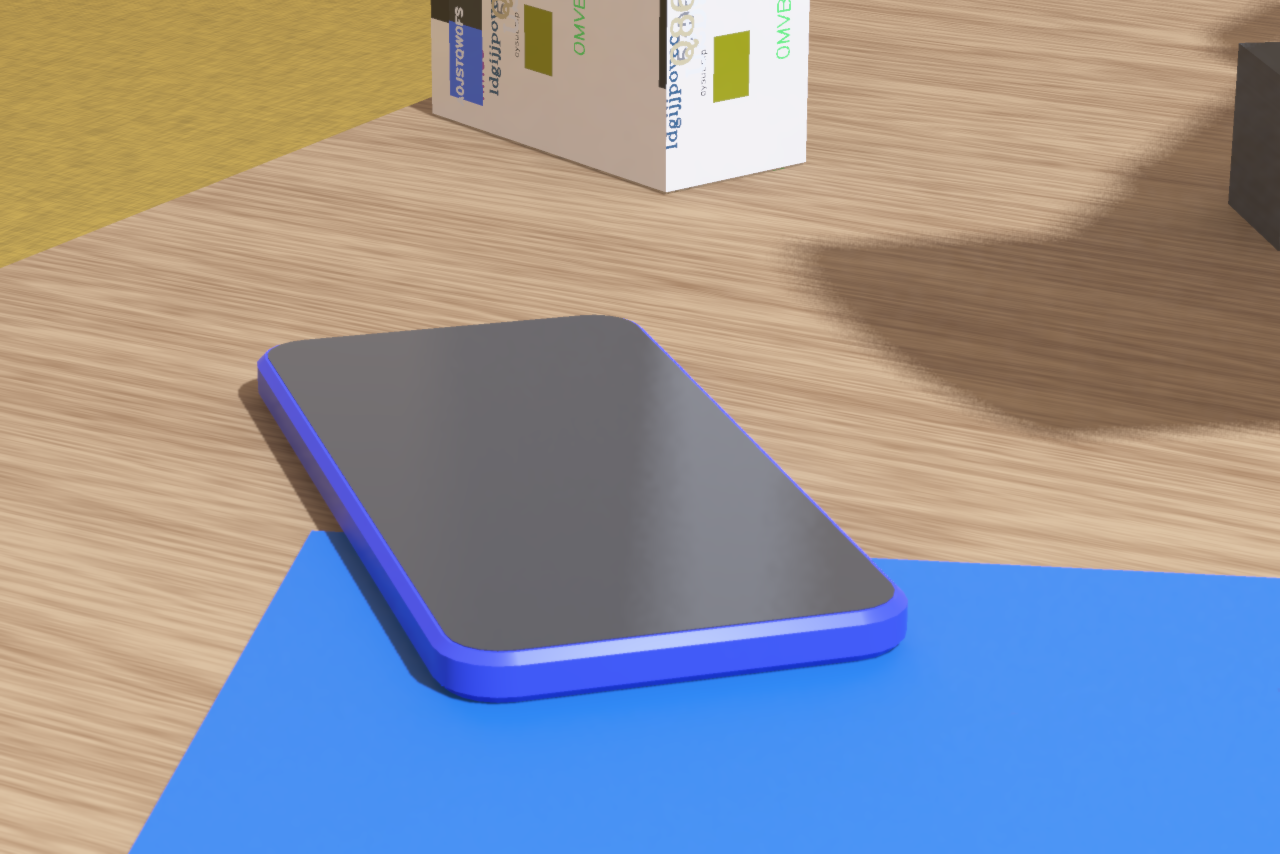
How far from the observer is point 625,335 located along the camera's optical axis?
640 mm

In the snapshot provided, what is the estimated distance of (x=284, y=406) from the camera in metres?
0.61

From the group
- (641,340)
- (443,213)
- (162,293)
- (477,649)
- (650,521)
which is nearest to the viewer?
(477,649)

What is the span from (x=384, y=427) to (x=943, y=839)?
165mm

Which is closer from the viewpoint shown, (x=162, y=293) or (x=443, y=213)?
(x=162, y=293)

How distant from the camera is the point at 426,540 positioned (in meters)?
0.54

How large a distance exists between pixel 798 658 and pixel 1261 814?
0.08 m

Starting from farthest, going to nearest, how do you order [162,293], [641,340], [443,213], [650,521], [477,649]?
[443,213] > [162,293] > [641,340] > [650,521] > [477,649]

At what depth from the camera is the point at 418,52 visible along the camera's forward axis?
3.50 metres

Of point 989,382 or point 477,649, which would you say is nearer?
point 477,649

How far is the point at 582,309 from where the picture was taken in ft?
2.25

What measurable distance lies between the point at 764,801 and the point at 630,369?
163 millimetres

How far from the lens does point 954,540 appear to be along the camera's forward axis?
1.862ft

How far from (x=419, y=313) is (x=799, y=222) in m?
0.10

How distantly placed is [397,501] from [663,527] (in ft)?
0.15

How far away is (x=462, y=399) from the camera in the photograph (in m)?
0.60

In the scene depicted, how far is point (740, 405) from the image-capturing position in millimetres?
631

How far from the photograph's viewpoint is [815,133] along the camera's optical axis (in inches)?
32.15

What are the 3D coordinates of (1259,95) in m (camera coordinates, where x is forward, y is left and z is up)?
(0.735, -0.134, 0.072)

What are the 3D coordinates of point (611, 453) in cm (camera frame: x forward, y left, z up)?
(58.0, 0.5, -0.5)

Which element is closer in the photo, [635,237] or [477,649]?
[477,649]

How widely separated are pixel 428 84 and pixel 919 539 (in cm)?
284.0

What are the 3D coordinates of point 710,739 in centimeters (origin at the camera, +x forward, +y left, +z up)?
(49.1, -1.0, -4.5)
